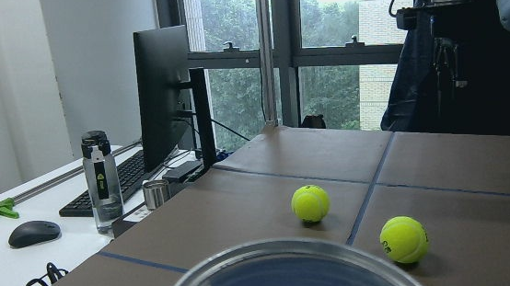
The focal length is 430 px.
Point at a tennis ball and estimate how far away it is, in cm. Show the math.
Position in the image: (403, 235)
Opposite edges: (388, 255), (420, 223)
Size in the image = sqrt((420 - 388)^2 + (255 - 223)^2) = 45 px
True size: about 6.6 cm
Depth = focal length * true size / size in the image = 430 * 6.6 / 45 = 63.1 cm
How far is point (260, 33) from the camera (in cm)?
135.0
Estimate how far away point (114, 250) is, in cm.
73.1
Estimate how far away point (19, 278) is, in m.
0.842
